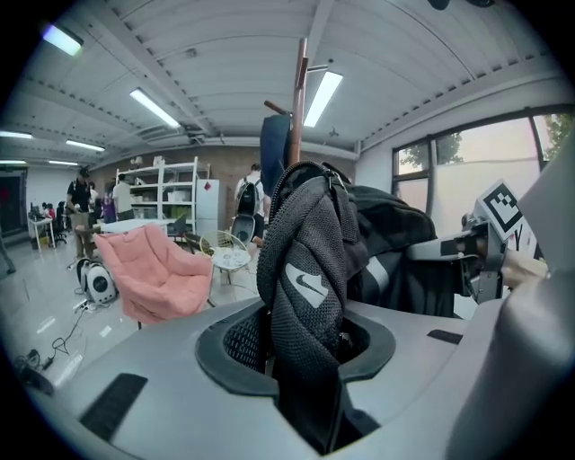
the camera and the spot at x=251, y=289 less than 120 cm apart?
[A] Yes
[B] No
[B] No
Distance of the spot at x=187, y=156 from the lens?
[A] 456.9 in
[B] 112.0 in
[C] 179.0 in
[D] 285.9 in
[B] 112.0 in
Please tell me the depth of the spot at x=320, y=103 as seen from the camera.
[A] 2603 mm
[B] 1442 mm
[B] 1442 mm
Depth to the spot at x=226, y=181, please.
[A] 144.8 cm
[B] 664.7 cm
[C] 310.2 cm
[C] 310.2 cm
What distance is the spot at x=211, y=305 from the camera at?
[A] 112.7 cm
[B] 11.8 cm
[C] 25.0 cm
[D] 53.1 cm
[A] 112.7 cm
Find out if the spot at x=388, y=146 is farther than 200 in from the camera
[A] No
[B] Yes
[A] No
